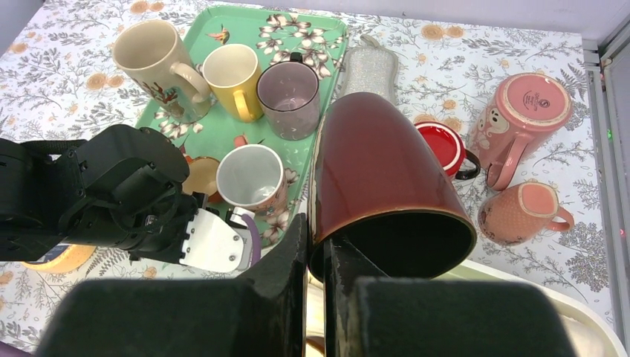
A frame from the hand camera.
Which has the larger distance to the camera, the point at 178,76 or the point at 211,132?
the point at 211,132
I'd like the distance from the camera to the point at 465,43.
57.0 centimeters
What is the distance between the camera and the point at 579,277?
40.3 centimeters
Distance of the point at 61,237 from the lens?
23.4 centimeters
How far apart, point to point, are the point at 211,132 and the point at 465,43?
47.2 centimeters
